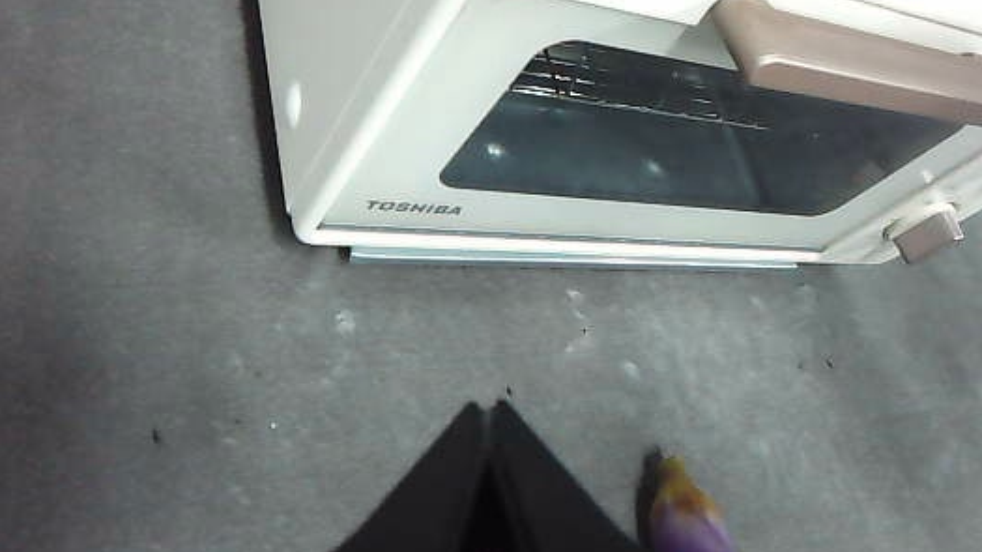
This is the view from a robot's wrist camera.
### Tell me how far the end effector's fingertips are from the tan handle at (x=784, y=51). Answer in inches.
7 inches

